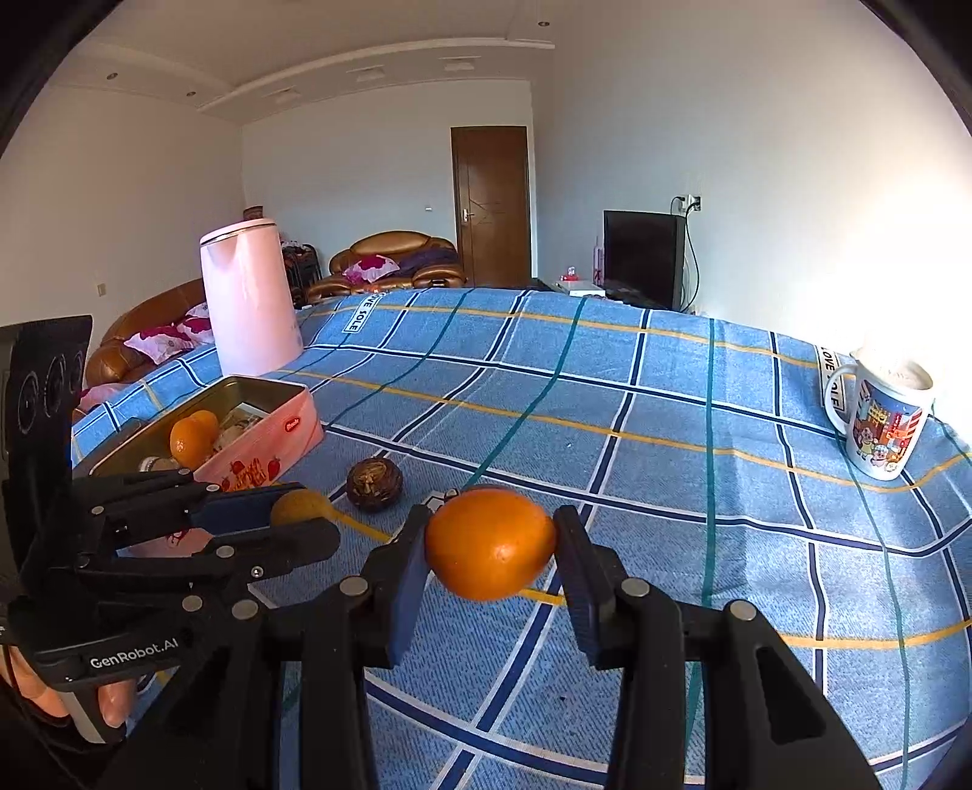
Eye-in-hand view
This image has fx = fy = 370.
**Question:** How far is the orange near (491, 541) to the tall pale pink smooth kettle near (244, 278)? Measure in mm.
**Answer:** ~486 millimeters

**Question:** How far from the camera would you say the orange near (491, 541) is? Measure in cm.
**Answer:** ~9.6 centimeters

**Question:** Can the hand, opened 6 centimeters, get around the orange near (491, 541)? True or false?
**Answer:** True

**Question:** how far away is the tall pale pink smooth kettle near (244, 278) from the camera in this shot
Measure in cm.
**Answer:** ~38.7 centimeters

